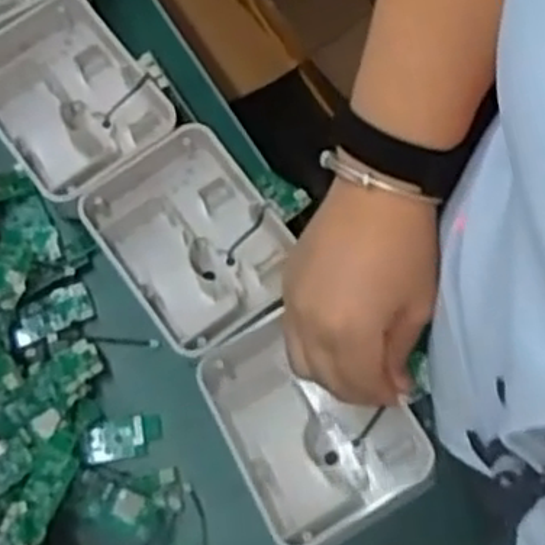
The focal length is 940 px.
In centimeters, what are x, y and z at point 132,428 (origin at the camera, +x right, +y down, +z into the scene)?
(-8.4, 9.2, 58.2)

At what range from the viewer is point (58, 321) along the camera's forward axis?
1.960 ft

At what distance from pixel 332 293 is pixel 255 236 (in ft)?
0.463

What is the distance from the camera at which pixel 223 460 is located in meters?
0.580

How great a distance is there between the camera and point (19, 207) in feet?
2.011

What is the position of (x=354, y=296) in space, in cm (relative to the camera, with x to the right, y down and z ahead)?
(4.1, 1.1, 46.5)

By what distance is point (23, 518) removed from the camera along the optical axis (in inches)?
21.03

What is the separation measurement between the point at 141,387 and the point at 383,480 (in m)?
0.159

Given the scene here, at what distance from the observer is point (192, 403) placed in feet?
1.920

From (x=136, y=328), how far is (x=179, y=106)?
145mm

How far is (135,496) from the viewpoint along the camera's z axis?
1.836 feet

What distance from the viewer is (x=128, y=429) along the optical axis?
0.582 meters

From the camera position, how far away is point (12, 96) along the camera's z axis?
625 millimetres

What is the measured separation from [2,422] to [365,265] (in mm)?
242

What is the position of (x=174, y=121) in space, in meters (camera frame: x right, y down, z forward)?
(-0.063, -0.098, 0.599)

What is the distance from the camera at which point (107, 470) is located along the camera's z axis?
0.574m
